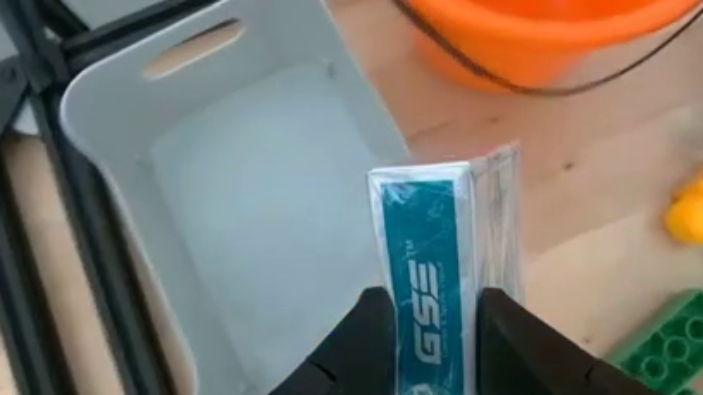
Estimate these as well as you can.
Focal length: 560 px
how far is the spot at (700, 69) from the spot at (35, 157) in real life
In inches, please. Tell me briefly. Straight line: 16.0 in.
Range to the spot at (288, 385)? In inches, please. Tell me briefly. Looks like 2.7 in.
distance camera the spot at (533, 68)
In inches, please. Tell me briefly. Roughly 10.9 in.
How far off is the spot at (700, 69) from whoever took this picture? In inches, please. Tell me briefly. 13.1 in, roughly.
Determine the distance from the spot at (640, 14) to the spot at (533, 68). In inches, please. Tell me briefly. It's about 3.1 in.
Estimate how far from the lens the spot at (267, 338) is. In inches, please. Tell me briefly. Roughly 12.2 in.
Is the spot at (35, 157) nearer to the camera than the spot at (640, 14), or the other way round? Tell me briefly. The spot at (640, 14).
